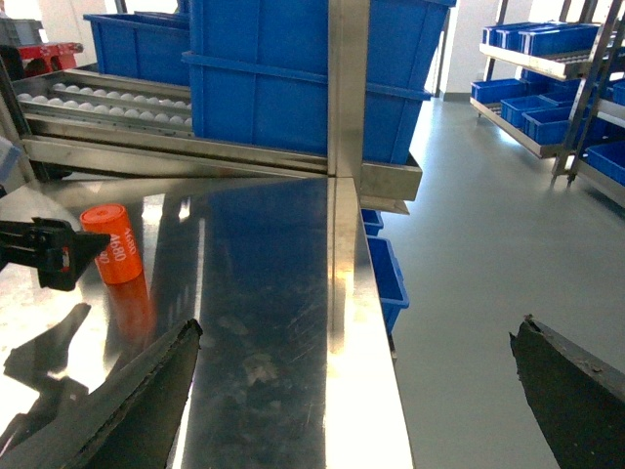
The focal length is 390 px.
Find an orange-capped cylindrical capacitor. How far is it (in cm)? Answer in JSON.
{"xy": [118, 263], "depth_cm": 44.8}
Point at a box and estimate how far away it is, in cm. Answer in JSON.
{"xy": [389, 278], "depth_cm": 122.1}
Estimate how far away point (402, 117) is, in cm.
78.0
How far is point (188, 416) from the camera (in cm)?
31.0
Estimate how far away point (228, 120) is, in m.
0.803
